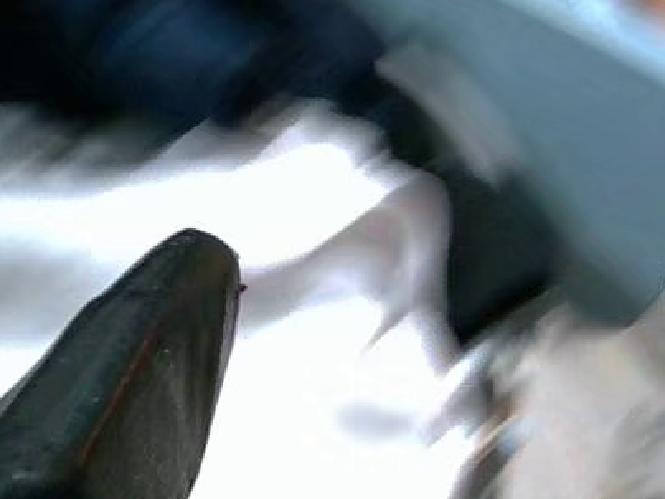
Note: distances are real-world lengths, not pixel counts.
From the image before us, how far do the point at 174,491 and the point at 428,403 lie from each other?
0.16 m

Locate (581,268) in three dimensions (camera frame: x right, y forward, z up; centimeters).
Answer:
(15.4, 39.5, -1.2)

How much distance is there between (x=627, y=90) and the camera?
319 millimetres

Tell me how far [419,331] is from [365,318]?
2.8 centimetres

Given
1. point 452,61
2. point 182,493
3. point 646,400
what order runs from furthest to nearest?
point 646,400
point 452,61
point 182,493

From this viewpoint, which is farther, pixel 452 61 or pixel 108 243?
pixel 452 61

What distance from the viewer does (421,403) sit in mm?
228

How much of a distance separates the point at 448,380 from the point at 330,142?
10.3 centimetres

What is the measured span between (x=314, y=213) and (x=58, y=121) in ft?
0.35

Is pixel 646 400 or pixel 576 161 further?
pixel 646 400

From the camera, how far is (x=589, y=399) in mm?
909

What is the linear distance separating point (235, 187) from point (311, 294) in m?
0.05

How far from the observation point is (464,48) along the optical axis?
0.38 meters

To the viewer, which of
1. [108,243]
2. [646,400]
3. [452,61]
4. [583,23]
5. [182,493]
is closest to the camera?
[182,493]

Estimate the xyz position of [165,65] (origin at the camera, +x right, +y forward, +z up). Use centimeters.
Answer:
(-5.9, 24.5, 6.7)

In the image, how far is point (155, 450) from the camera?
0.239ft

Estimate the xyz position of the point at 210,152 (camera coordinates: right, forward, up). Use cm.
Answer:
(-4.4, 24.9, 3.6)

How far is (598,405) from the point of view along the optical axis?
0.90m

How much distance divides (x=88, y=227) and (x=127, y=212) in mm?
13

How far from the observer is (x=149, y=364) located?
7.0cm

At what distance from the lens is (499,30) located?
35.6cm

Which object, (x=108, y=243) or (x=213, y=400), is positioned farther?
(x=108, y=243)

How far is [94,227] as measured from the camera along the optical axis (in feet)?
0.71
